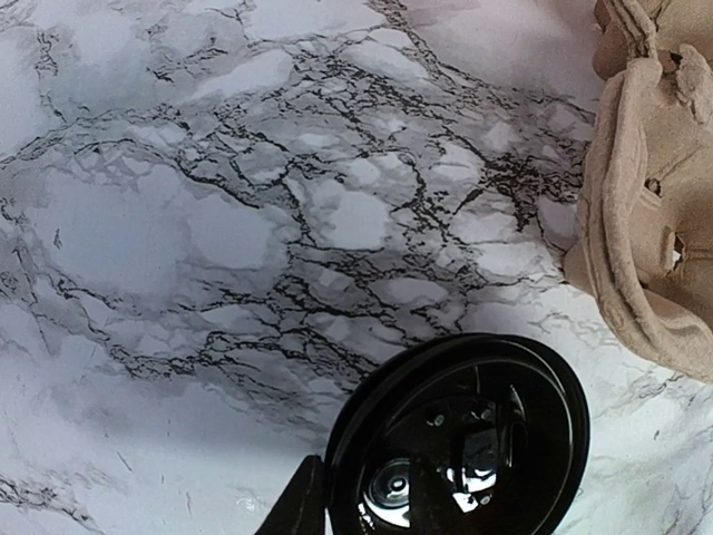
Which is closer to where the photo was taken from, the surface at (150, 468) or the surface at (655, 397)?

the surface at (150, 468)

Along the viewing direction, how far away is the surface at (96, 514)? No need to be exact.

roughly 11 cm

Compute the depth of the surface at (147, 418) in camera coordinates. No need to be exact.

roughly 12 cm

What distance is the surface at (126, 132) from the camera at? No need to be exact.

roughly 12 cm

